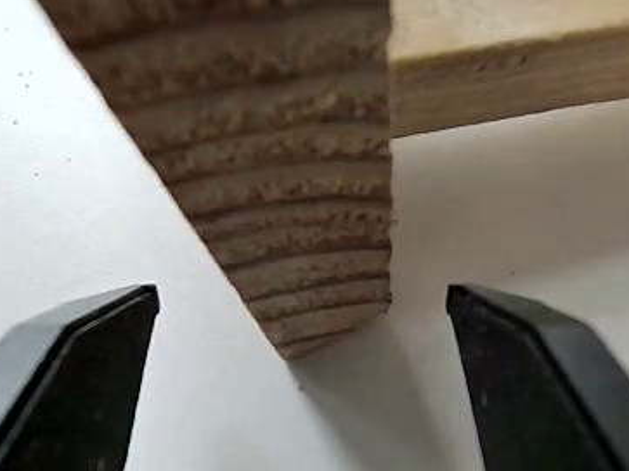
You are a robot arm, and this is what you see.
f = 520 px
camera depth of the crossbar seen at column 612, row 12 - 10.6 cm.
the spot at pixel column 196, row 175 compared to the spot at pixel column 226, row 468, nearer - The spot at pixel column 196, row 175.
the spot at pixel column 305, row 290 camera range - 9.4 cm.
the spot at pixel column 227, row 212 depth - 6.9 cm.
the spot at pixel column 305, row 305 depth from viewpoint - 9.9 cm.
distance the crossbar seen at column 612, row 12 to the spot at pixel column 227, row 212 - 9.0 cm.
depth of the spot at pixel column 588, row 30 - 10.4 cm.
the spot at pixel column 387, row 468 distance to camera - 9.9 cm.
